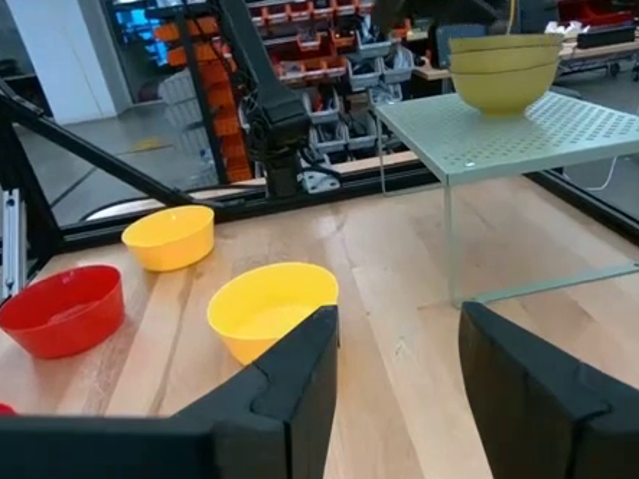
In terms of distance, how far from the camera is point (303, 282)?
0.469 metres

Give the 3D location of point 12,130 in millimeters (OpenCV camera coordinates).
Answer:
(-405, -144, 639)

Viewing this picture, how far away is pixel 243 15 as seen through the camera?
664 millimetres

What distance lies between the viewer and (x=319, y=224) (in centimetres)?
66.6

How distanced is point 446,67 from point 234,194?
5.583ft

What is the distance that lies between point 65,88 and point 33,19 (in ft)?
2.137

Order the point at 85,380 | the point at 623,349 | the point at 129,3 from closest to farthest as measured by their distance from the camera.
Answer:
1. the point at 623,349
2. the point at 85,380
3. the point at 129,3

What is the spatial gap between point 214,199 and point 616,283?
0.575m

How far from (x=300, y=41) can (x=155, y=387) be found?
201.4 cm

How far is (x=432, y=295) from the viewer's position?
466 millimetres

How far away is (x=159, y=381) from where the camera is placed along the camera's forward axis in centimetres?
41.9

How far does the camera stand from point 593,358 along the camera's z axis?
35.0 cm

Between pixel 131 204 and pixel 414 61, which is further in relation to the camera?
pixel 414 61

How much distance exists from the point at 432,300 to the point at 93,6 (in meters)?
5.419

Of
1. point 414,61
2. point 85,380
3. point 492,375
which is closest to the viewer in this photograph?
point 492,375

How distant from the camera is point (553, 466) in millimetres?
62

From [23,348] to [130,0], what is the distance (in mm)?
5322

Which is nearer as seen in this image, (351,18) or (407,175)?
(407,175)

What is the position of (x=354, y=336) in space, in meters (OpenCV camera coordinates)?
(0.032, 0.089, 0.427)

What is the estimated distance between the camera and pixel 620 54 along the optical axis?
2.249 meters

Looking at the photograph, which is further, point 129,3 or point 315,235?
point 129,3

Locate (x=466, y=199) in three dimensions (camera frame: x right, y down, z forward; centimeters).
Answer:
(21.3, -5.7, 66.1)

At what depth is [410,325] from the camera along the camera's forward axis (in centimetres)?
42.7
